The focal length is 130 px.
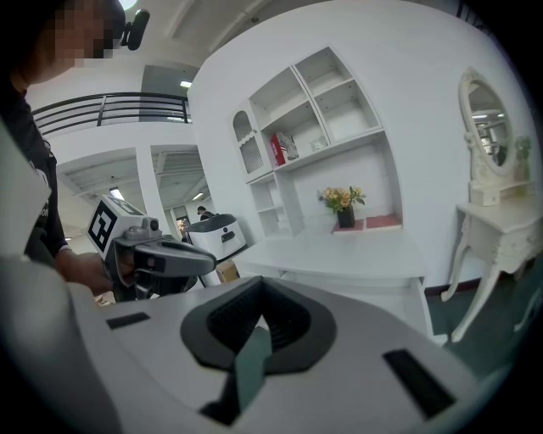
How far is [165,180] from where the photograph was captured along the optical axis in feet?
9.282

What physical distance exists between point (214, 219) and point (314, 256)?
1.001m

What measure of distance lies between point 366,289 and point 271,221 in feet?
2.994

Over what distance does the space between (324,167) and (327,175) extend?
0.061 metres

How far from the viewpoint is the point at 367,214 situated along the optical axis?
0.769 metres

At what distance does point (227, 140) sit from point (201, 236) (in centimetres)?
113.7

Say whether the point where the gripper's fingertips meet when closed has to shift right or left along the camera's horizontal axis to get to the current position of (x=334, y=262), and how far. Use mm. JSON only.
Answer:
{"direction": "right", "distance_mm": 301}

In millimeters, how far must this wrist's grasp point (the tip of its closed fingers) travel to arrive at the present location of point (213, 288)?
39

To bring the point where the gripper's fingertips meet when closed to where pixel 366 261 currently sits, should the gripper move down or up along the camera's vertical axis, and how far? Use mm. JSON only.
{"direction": "down", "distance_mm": 122}

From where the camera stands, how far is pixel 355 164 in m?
0.734

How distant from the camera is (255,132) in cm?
84.9

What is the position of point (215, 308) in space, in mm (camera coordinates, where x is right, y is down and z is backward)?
(-29, 53, -62)

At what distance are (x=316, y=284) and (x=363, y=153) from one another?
34.20 inches

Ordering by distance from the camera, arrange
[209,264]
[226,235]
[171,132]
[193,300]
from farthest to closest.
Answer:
[171,132], [226,235], [209,264], [193,300]

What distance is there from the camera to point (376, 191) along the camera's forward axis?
69.8cm

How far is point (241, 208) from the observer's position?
5.165 feet

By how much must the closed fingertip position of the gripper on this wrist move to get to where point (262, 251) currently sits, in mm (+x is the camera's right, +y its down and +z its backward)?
(-16, 182, -753)

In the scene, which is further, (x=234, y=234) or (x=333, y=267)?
(x=234, y=234)

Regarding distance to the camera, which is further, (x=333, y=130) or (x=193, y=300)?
(x=333, y=130)

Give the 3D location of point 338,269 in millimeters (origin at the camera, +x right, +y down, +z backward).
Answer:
(285, 204, -440)

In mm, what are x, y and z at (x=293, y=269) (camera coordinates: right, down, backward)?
(127, 235, -546)

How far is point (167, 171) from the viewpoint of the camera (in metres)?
2.457

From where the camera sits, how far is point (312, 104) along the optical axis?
575 mm

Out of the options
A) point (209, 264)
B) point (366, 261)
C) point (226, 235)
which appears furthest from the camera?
point (226, 235)

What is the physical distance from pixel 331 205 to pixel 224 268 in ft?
2.923

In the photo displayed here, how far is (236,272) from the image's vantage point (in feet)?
3.203

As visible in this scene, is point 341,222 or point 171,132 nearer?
point 341,222
